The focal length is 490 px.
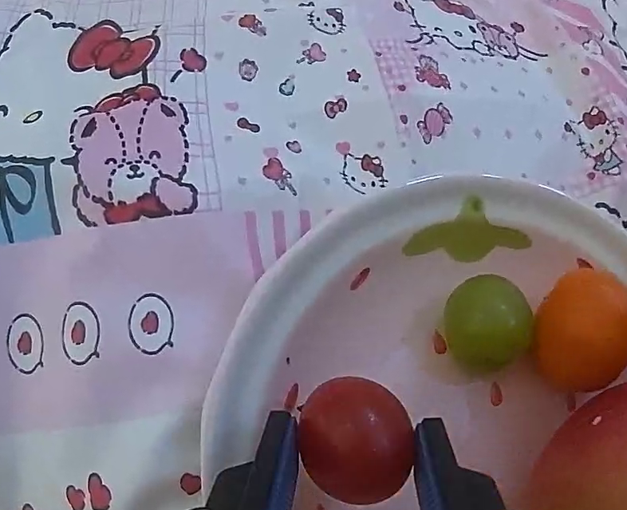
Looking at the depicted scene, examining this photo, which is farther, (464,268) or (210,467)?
(464,268)

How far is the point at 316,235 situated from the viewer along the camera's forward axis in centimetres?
15.1

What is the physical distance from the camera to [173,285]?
0.147 meters

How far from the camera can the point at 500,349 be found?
15.0 cm

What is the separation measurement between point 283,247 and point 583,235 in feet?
0.379

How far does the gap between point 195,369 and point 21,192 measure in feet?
0.278

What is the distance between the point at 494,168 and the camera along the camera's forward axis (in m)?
0.182

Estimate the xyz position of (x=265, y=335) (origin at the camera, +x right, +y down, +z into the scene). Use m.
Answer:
(-0.014, 0.023, 0.141)

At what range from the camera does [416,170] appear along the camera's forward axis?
0.178m

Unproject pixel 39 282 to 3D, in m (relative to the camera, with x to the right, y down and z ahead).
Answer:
(-0.088, 0.007, 0.140)

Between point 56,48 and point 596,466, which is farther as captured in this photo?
point 56,48

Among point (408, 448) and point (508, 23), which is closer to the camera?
point (408, 448)

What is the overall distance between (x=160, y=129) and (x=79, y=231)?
0.153ft

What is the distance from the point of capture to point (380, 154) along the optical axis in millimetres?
179

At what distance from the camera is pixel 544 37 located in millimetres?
224

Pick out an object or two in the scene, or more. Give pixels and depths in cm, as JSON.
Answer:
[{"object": "green grape", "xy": [488, 322], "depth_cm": 15.0}, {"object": "small red fruit", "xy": [356, 432], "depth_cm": 10.7}, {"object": "white plate", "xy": [231, 369], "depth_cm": 13.3}]

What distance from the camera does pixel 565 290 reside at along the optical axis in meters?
0.150
